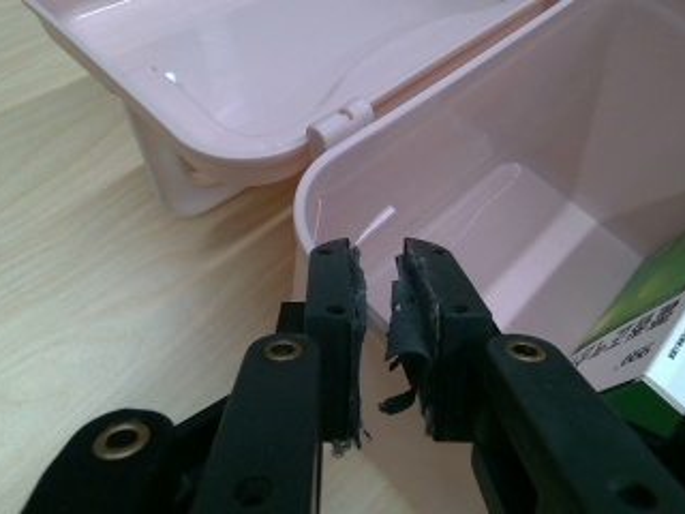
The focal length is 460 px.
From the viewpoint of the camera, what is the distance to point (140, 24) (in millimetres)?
193

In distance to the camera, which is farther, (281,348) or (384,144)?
(384,144)

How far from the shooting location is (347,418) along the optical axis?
81 millimetres

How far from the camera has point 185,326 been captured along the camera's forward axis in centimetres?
22.8

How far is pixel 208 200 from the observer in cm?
25.3

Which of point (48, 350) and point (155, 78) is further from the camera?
point (48, 350)

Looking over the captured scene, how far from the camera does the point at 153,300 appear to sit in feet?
0.761

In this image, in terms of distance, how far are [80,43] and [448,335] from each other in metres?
0.157

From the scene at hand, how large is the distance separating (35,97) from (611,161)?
1.133 ft

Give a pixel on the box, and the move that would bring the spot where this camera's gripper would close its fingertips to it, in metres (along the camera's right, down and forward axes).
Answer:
[546, 161], offset (0.120, -0.067, 0.181)

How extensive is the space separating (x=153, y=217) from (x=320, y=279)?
7.67 inches

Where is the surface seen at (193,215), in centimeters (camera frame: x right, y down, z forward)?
(-8.3, -2.3, 25.7)

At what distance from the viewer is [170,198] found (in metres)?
0.224

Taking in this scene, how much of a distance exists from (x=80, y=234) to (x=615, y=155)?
297 mm

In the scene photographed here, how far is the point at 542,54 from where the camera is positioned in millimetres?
201

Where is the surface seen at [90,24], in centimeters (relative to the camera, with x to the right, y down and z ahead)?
(-10.4, -9.7, 18.9)

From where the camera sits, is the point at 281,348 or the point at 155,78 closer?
the point at 281,348

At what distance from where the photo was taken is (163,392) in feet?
0.697
